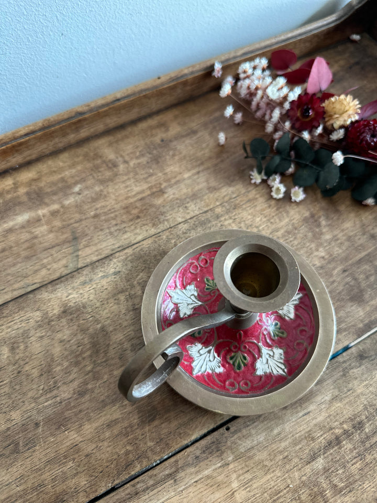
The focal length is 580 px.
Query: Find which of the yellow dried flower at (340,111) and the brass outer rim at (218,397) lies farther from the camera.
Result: yellow dried flower
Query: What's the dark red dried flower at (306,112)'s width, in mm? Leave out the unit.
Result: 27
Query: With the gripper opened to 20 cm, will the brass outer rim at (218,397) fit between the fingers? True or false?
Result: True.
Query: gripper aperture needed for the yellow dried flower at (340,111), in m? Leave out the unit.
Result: 0.026
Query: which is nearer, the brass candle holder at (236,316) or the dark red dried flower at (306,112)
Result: brass candle holder
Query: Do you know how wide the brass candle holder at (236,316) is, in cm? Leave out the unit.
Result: 10.2
